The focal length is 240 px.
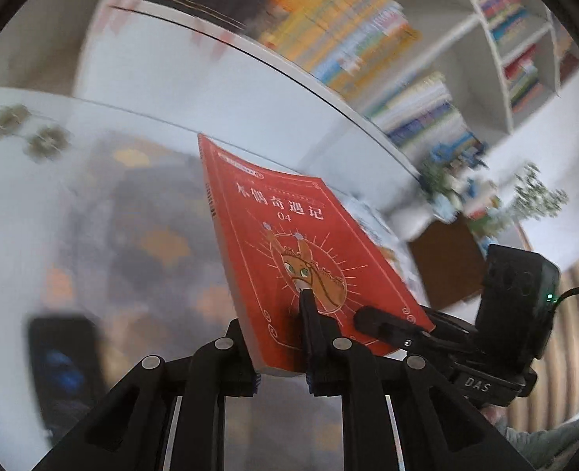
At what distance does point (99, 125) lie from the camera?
23.9 cm

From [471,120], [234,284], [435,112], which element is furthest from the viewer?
[471,120]

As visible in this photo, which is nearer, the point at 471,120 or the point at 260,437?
the point at 260,437

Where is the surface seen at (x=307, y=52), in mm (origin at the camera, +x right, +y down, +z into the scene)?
(34, -315, 328)

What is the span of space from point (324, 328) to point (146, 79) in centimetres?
39.9

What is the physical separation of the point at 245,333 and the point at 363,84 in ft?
1.63

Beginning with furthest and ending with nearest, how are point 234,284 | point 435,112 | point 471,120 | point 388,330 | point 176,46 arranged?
point 471,120 → point 435,112 → point 176,46 → point 388,330 → point 234,284

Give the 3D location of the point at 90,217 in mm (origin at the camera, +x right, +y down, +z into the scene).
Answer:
(-203, -19, 184)

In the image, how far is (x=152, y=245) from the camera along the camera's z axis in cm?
22.0

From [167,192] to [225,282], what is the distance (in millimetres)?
132

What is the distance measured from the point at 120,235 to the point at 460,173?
35.12 inches

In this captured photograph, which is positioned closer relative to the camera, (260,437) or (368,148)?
(260,437)

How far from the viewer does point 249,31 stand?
0.28m

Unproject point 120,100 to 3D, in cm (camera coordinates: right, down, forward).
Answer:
(-27.3, -22.0, 27.6)

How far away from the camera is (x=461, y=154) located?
23.43 inches

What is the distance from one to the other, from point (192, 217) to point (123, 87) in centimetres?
25.3

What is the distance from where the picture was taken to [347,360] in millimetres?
67

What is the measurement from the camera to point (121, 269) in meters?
0.19

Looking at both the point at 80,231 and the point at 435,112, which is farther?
the point at 435,112

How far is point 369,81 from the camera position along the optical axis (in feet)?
1.29

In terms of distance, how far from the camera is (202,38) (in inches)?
9.38

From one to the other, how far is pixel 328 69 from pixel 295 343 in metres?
0.45

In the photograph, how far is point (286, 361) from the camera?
7.9 centimetres
